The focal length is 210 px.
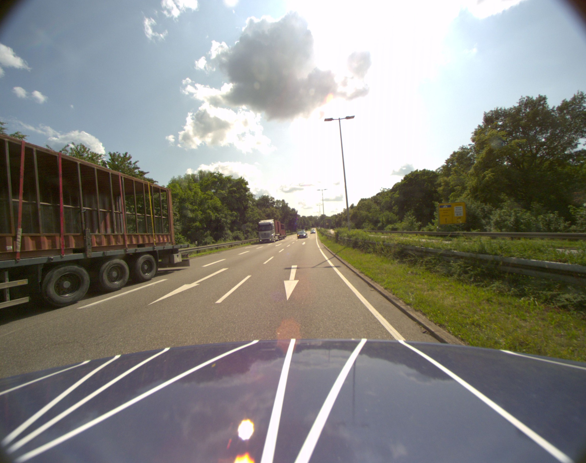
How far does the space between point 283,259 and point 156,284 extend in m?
6.60

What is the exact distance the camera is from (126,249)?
7086mm

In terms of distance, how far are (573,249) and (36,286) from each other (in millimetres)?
21062

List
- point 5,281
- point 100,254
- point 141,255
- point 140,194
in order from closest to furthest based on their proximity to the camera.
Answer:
point 5,281 → point 100,254 → point 141,255 → point 140,194

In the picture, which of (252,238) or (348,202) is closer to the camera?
(348,202)

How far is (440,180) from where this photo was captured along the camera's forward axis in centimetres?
5234

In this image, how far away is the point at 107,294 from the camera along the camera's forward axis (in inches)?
244

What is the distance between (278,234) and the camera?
3907cm

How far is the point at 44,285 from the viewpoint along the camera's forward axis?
478 centimetres

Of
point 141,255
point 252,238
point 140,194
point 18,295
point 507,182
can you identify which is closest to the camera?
point 18,295

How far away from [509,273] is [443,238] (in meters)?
20.2

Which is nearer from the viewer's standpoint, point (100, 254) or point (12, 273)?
point (12, 273)

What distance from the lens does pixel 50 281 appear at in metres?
4.87

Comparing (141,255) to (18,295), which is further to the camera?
(141,255)

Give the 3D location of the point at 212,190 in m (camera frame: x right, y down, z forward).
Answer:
(-14.62, -7.44, 38.10)

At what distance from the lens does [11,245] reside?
428 cm

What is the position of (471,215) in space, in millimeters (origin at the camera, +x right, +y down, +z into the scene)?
(18543, -1704, 21733)

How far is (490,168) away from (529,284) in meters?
30.0

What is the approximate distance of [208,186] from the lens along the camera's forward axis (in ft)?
143

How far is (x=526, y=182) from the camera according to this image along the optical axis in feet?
84.0

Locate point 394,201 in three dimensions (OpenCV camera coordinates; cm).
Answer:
(3062, -903, 6308)

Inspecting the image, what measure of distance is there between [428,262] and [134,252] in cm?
973

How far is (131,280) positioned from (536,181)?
125 ft
